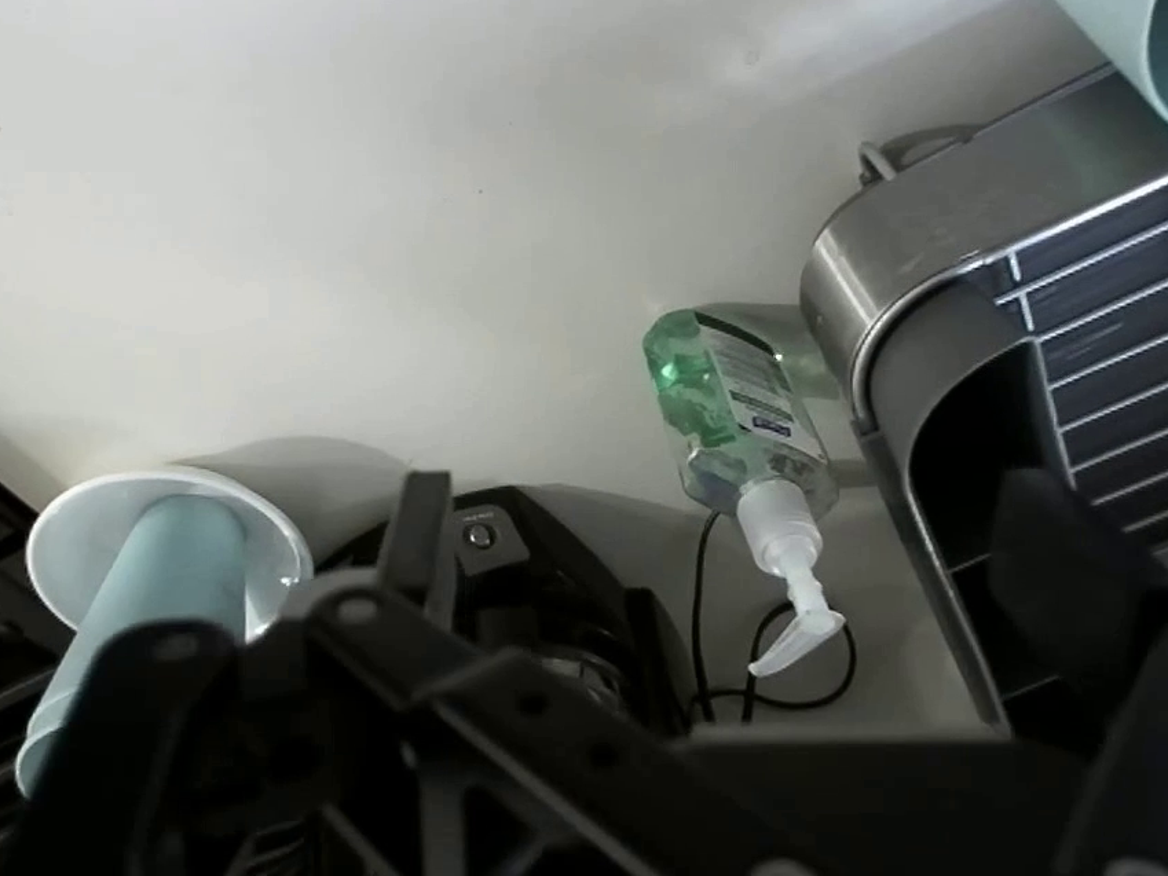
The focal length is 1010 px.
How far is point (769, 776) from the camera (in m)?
0.090
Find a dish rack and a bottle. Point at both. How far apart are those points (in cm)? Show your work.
Dish rack: pixel (1109, 293), depth: about 42.9 cm
Bottle: pixel (754, 468), depth: about 40.1 cm
Difference across the image: about 17.2 cm
Depth difference = 42.9 - 40.1 = 2.8 cm
Distance = sqrt(difference across the image^2 + depth difference^2) = sqrt(17.2^2 + 2.8^2) = 17.4 cm
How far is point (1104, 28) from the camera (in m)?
0.312
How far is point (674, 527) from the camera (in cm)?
57.1
